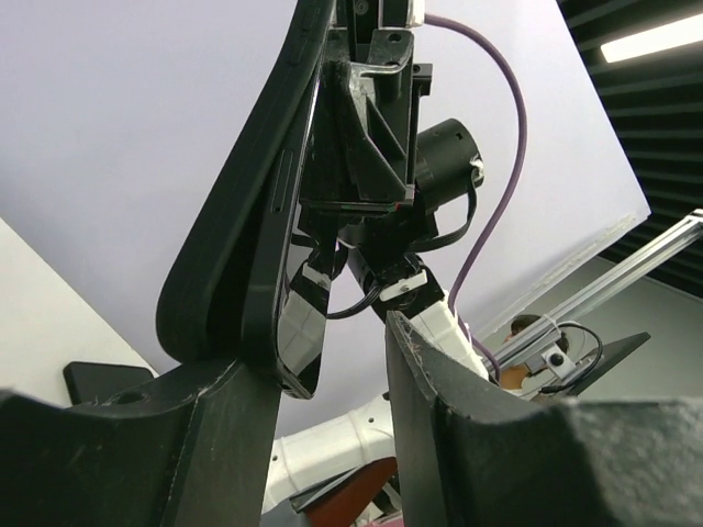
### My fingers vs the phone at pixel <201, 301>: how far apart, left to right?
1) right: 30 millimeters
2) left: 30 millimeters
2)

